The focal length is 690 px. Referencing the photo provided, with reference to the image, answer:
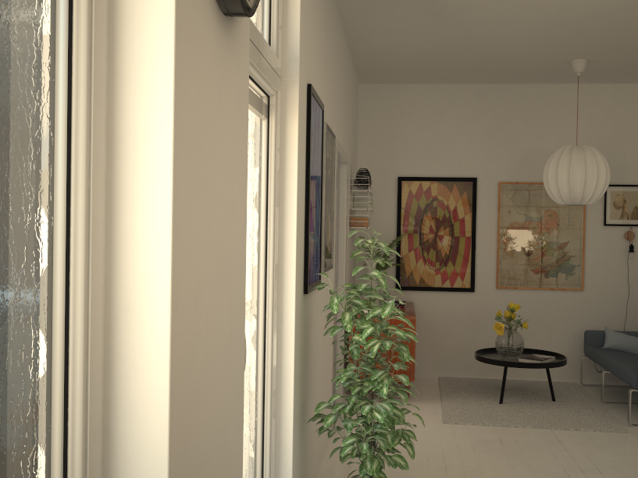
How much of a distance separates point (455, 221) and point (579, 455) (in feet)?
9.58

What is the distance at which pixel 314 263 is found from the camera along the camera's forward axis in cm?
355

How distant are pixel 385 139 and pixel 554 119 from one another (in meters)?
1.65

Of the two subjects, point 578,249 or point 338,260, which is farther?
point 578,249

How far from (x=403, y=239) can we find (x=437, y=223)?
373mm

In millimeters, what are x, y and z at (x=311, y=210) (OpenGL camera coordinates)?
(-34, 139, -3421)

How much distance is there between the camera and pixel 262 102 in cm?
286

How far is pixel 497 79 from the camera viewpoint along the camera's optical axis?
6583 mm

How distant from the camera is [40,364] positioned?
1249 mm

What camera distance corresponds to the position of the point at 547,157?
6.73m

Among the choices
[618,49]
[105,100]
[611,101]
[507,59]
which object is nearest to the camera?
[105,100]

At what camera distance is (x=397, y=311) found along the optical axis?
3.15 m

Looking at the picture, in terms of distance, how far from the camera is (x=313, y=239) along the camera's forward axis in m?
3.50

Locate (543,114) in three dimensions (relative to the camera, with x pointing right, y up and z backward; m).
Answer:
(2.20, 1.22, -6.74)

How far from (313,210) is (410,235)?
3.53m

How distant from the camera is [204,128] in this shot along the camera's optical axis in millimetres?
1621

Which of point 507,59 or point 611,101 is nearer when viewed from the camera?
point 507,59

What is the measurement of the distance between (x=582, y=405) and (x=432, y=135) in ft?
9.50

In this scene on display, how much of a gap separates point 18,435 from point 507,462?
3630mm

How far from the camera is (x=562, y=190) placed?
18.6 ft

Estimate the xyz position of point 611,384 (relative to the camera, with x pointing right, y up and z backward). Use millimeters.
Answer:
(2783, -1392, -6518)

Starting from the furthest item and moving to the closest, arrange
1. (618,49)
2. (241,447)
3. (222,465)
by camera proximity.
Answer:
(618,49), (241,447), (222,465)

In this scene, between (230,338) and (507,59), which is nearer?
(230,338)
